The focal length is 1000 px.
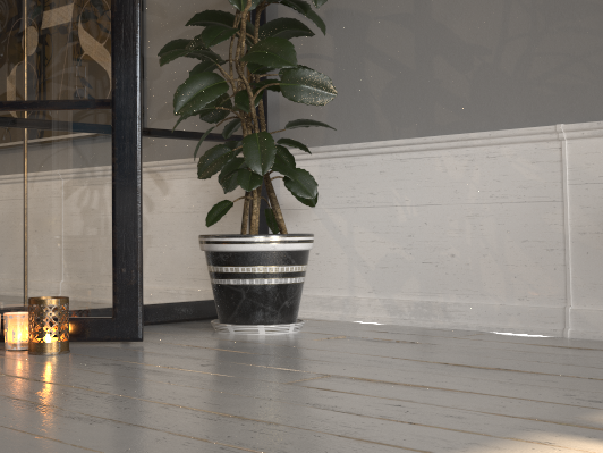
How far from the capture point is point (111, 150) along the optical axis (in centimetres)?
272

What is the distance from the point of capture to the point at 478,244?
3.12 m

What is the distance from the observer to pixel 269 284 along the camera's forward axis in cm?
298

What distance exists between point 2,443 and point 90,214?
4.28ft

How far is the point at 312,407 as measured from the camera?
70.3 inches

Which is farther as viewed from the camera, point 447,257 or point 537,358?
point 447,257

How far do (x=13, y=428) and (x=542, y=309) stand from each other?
180cm

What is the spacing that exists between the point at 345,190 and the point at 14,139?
122cm

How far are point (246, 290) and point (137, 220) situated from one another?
44 cm

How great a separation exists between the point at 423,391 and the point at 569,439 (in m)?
0.47

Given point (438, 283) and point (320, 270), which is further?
point (320, 270)

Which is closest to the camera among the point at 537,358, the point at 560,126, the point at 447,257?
the point at 537,358

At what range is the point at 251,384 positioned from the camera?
2.03 metres

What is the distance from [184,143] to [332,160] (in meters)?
0.52

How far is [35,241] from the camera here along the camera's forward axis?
8.89 feet

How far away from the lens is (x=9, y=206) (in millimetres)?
2705

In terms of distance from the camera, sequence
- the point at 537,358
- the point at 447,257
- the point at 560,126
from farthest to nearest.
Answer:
the point at 447,257 → the point at 560,126 → the point at 537,358

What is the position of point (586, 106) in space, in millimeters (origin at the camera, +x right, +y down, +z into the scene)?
(796, -340, 2885)

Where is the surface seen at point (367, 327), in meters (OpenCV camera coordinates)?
(0.20, 0.31, 3.20)

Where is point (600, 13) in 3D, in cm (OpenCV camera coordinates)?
(83, -60, 285)

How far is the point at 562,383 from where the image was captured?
2.06m

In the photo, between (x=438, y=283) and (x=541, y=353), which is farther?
(x=438, y=283)

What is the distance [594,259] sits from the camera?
288 cm
